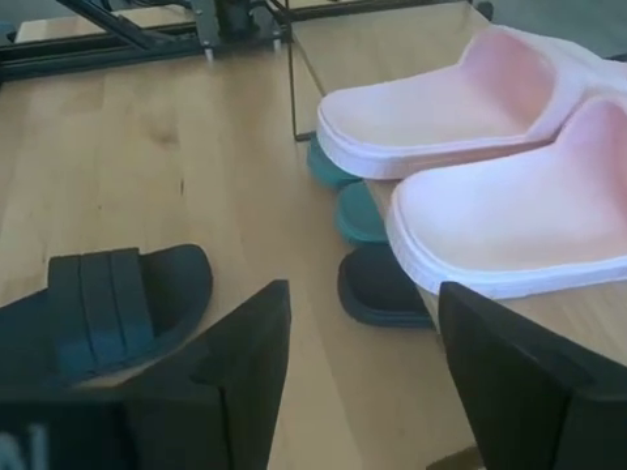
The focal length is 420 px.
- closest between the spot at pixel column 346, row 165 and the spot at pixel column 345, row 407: spot at pixel column 346, row 165
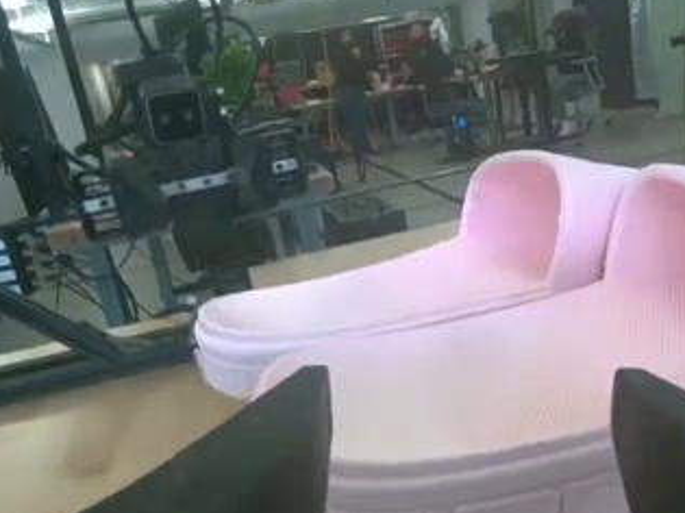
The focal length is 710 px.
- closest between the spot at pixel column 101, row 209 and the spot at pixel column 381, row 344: spot at pixel column 381, row 344
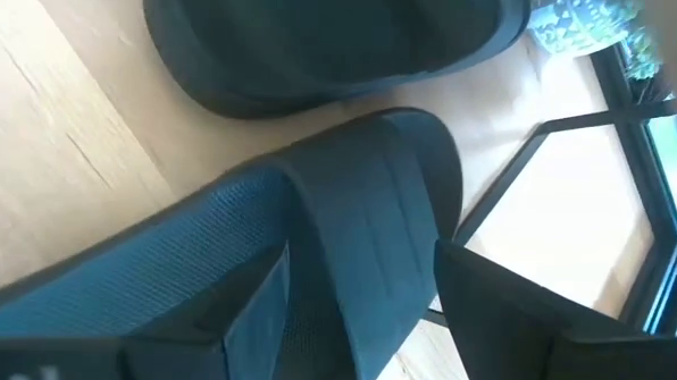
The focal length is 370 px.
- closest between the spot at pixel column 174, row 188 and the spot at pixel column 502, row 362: spot at pixel column 502, row 362
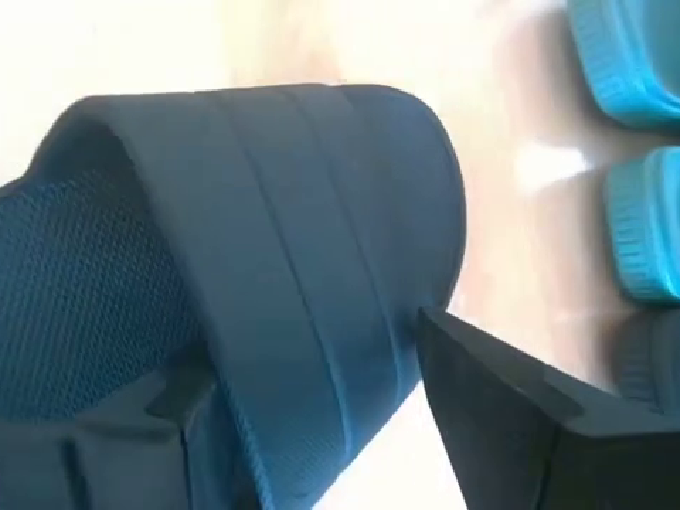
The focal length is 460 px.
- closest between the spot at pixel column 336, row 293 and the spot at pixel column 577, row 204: spot at pixel column 336, row 293
